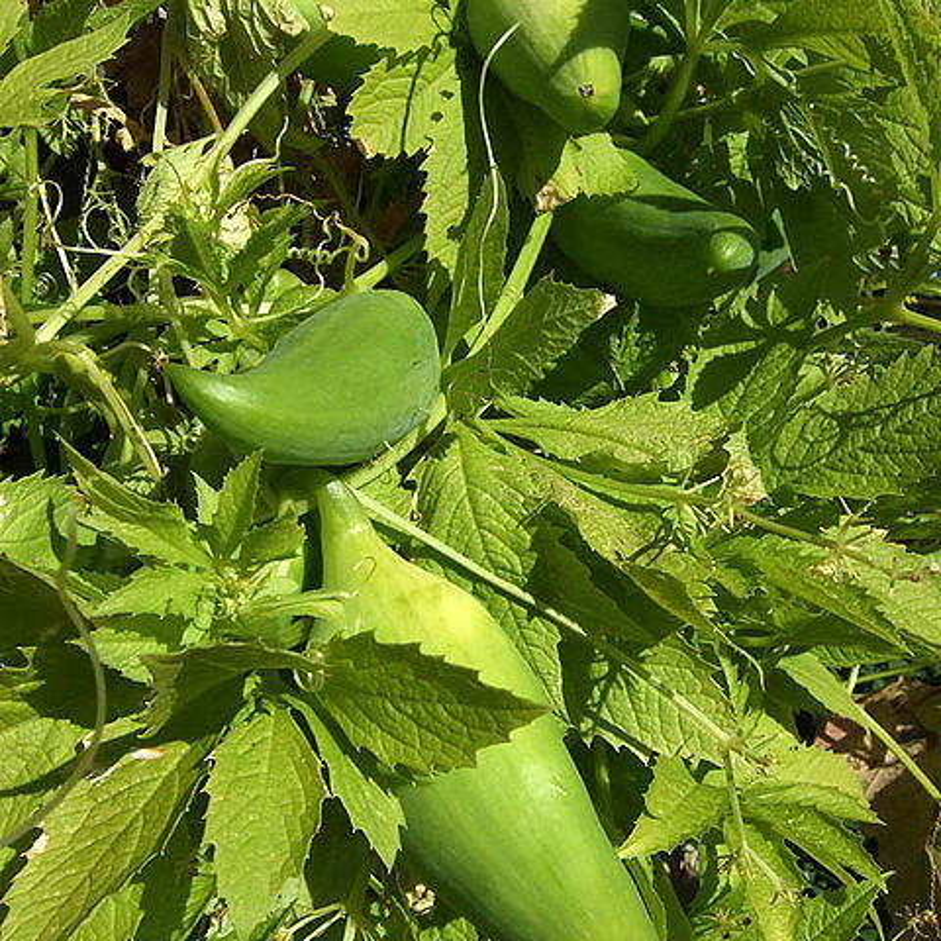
Can you tell whether the green leaf at x=489, y=536 is broader than 100 mm? -> Nope
what depth is the green stem at x=553, y=616 at
(Unit: millimeters) Tell me briefly. -> Estimated at 581 mm.
I'm wondering whether the elongated green fruit at x=328, y=385 is less wide than 100 mm. -> Yep
How wide is the green stem at x=553, y=616 from the gripper's point of view (millimeters)? Tell me briefly. -> About 4 mm, judging by the image.
Compute the real length of the green leaf at x=489, y=536. (Unit: millimeters) Tell me briefly. -> around 101 mm
